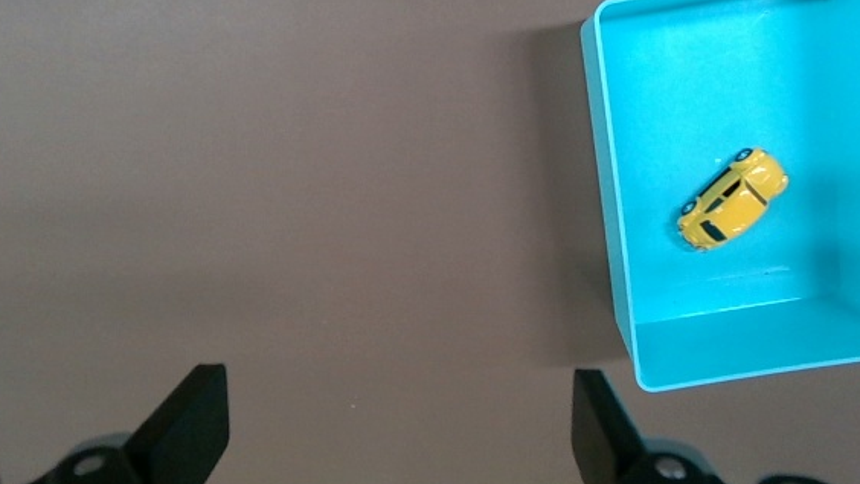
Question: How broad is the car?
1. 18.4 inches 2. 4.2 inches 3. 8.8 inches 4. 2.0 inches
Answer: 4

Question: how long is the car
1. 15.0 inches 2. 7.8 inches 3. 4.0 inches 4. 2.1 inches
Answer: 3

